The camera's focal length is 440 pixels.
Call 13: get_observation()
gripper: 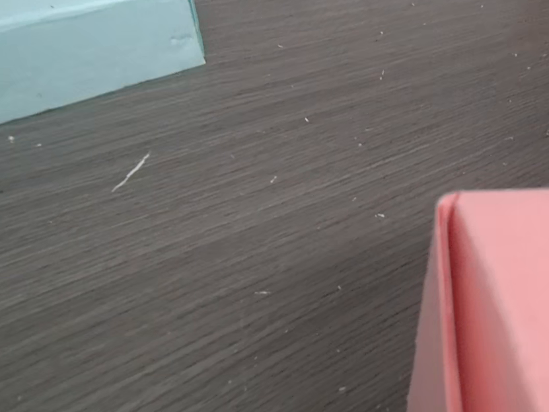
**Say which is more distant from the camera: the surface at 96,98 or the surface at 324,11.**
The surface at 324,11.

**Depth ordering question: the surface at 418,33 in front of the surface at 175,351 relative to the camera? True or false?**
False.

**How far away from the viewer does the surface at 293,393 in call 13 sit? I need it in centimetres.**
Around 16.2 centimeters.

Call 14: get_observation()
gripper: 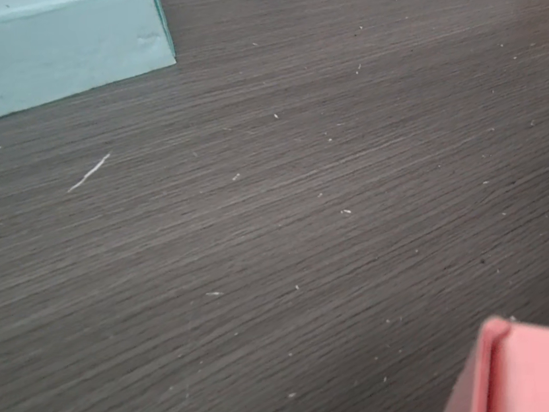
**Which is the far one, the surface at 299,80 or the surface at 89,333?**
The surface at 299,80.

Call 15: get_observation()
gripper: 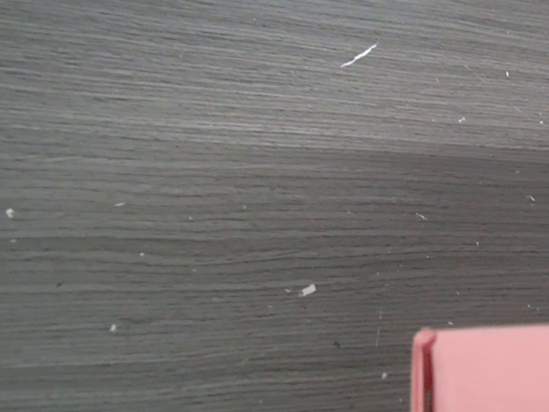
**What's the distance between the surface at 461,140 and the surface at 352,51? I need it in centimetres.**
Around 7.1 centimeters.

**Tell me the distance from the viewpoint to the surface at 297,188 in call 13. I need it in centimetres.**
Around 21.9 centimeters.

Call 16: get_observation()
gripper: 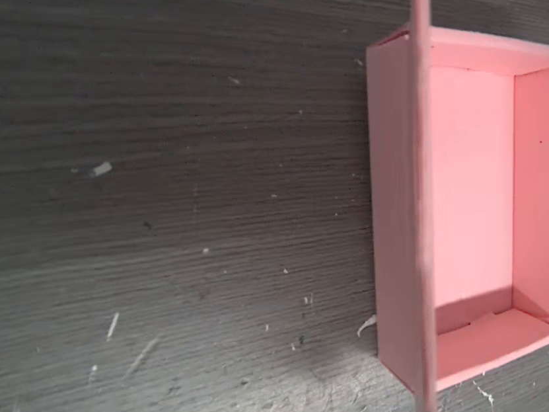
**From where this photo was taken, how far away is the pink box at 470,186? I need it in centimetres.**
Around 23.7 centimeters.

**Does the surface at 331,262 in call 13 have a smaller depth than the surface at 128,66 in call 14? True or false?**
True.

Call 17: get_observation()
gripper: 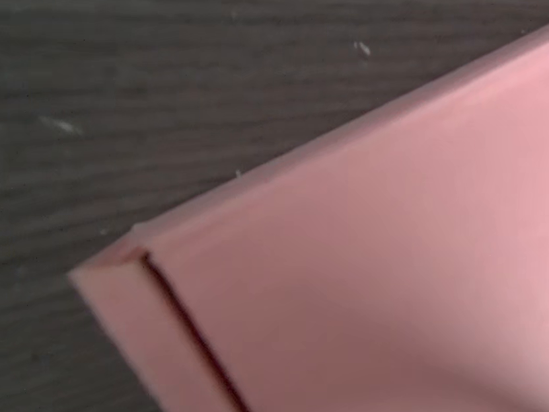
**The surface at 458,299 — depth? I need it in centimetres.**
Around 7.1 centimeters.

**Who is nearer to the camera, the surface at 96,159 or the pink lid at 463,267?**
The pink lid at 463,267.

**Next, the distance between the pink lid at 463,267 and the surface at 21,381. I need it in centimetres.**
Around 8.4 centimeters.

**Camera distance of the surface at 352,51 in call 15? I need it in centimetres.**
Around 23.4 centimeters.

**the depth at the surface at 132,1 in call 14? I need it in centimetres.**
Around 25.4 centimeters.

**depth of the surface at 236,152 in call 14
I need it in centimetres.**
Around 23.1 centimeters.

